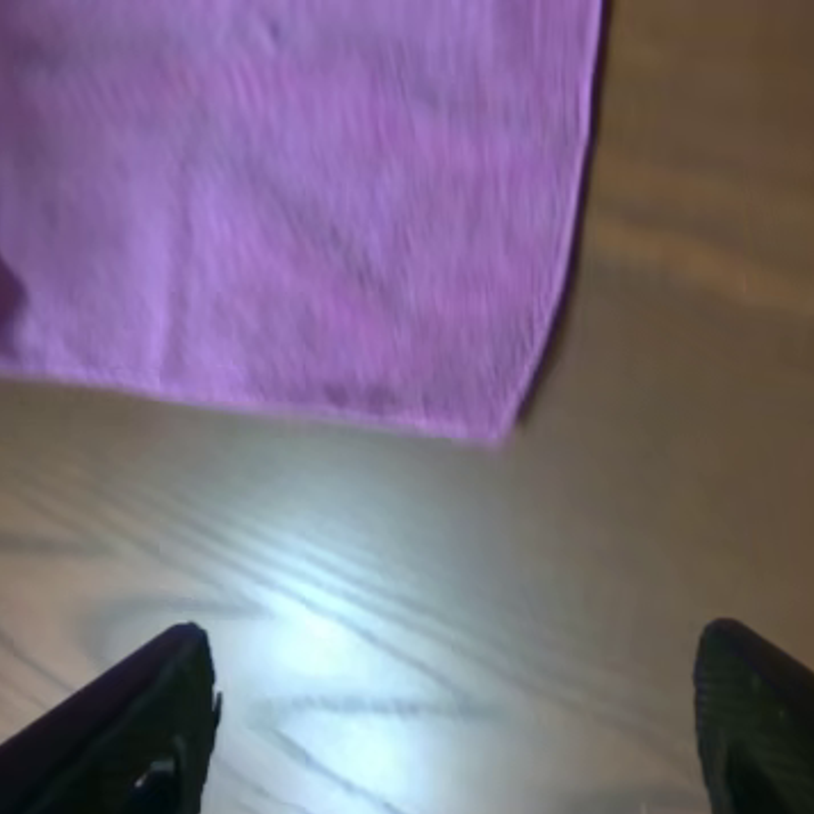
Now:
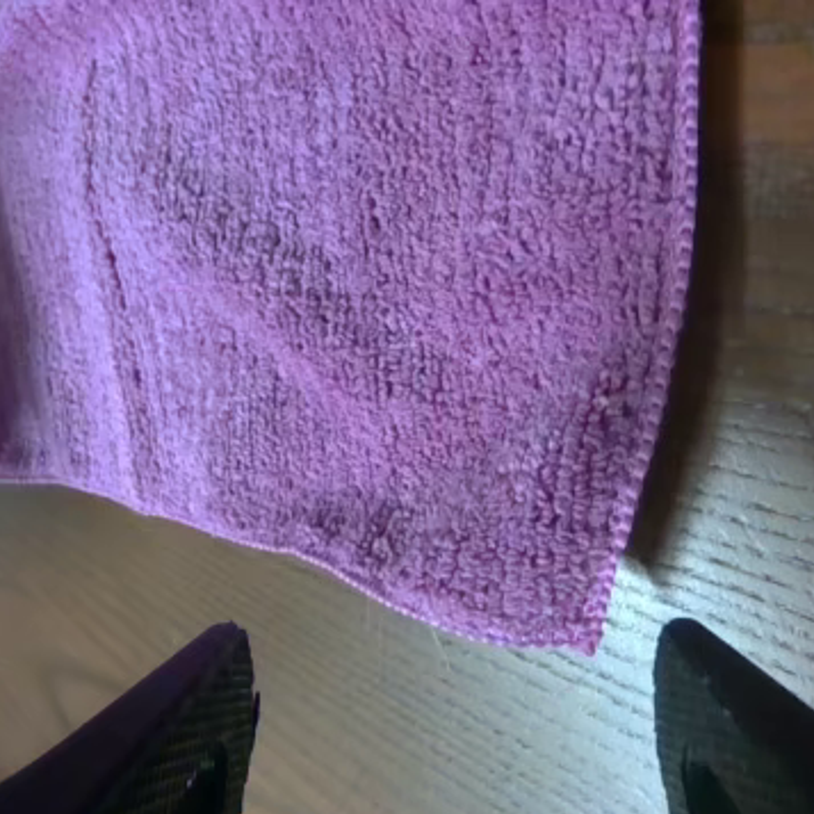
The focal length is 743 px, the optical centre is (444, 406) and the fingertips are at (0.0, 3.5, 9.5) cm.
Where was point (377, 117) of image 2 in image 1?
[417, 191]
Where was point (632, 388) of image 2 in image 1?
[534, 327]
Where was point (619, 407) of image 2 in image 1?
[526, 344]
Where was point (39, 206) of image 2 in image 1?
[115, 180]
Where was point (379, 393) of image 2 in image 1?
[393, 335]
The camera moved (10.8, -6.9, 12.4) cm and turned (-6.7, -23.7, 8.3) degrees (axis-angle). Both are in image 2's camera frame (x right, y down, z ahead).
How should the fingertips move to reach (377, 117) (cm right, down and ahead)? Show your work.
Same point in image 1: (417, 191)
Lens distortion: small
Corrected for the turn = (417, 191) rotated by (6.7, 23.7, -8.3) degrees = (701, 57)
Shift in x = 701 - 377 = 324 px
Pixels from centre = 701 - 444 = 257 px
Depth = (focal length * move right - pixels from centre * move ahead) / shift = (743 * 10.8 - 257 * 12.4) / 324 = (8024.4 - 3186.8) / 324 = 4837.6 / 324 = 14.9 cm
Right of the camera = (x - centre x) * depth / focal length = (377 - 444) * 14.9 / 743 = -1.3 cm
Down from the camera = (y - centre y) * depth / focal length = (117 - 406) * 14.9 / 743 = -5.8 cm
From the fingertips = (right, down, depth) - fingertips = (-1.3, -5.8, 14.9) - (0.0, 3.5, 9.5) = (-1.3, -9.3, 5.4) cm
Between the fingers? no
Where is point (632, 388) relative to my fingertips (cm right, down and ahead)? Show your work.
Same point in image 1: (534, 327)
Lens distortion: small
Corrected for the turn = (534, 327) rotated by (6.7, 23.7, -8.3) degrees = (866, 178)
Shift in x = 866 - 632 = 234 px
Pixels from centre = 866 - 444 = 422 px
Depth = (focal length * move right - pixels from centre * move ahead) / shift = (743 * 10.8 - 422 * 12.4) / 234 = (8024.4 - 5232.8) / 234 = 2791.6 / 234 = 11.9 cm
Right of the camera = (x - centre x) * depth / focal length = (632 - 444) * 11.9 / 743 = 3.0 cm
Down from the camera = (y - centre y) * depth / focal length = (388 - 406) * 11.9 / 743 = -0.3 cm
From the fingertips = (right, down, depth) - fingertips = (3.0, -0.3, 11.9) - (0.0, 3.5, 9.5) = (3.0, -3.8, 2.4) cm
Between the fingers? no
